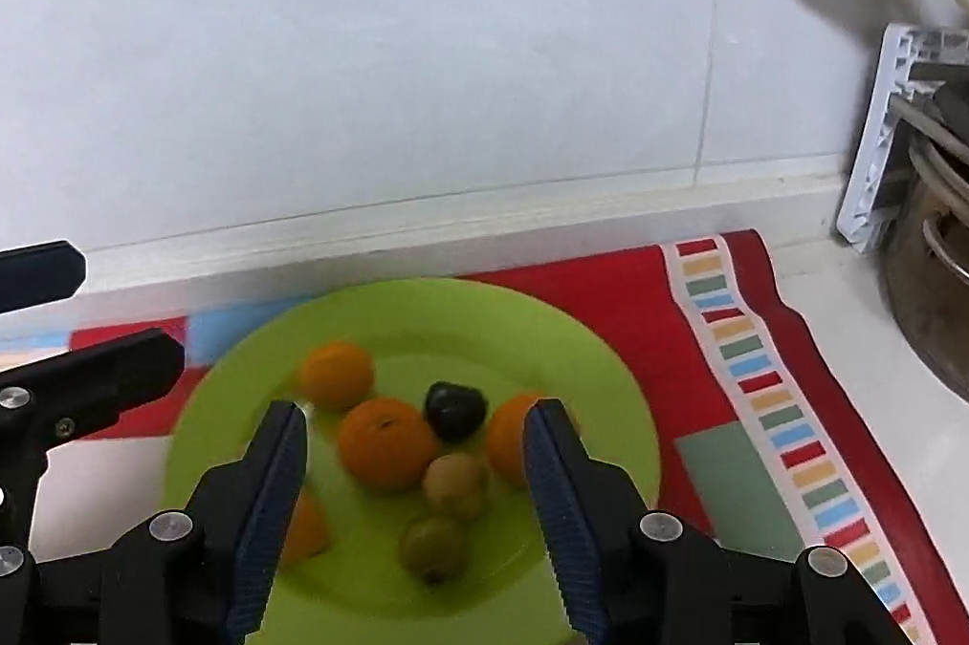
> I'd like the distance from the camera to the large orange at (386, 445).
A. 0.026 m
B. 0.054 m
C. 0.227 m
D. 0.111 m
C
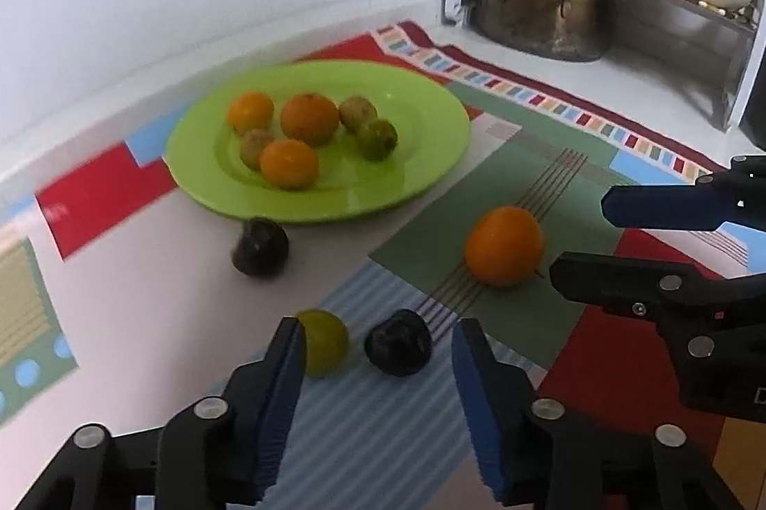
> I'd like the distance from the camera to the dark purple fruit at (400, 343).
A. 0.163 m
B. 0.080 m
A
